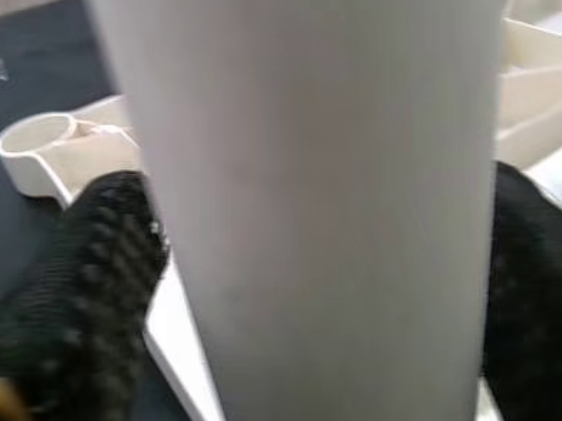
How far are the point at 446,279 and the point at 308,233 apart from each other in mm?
16

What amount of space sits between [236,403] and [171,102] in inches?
1.55

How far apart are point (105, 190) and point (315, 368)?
39 millimetres

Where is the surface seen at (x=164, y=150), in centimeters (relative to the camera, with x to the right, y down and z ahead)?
(-1.2, -0.6, 5.8)

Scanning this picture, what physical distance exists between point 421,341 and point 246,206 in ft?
0.079

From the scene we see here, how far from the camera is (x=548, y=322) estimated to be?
0.219 ft

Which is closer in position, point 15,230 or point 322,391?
point 322,391

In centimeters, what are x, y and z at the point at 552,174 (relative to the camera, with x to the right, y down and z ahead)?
(11.7, -1.6, 25.7)

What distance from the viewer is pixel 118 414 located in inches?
2.87

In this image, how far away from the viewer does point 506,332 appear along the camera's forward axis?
7.3 cm

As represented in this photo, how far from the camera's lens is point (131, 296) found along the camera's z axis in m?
0.076

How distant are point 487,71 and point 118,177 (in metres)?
0.054

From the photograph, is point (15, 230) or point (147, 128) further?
point (15, 230)

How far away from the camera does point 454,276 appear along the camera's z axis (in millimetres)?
61

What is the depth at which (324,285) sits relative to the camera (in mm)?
58

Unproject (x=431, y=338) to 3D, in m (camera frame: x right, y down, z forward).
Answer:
(0.016, 0.013, 0.063)

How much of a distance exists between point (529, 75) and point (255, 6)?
0.310 metres

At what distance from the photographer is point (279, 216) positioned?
56mm

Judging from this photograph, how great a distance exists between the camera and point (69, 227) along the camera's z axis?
76 millimetres

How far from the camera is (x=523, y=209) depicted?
7.4cm
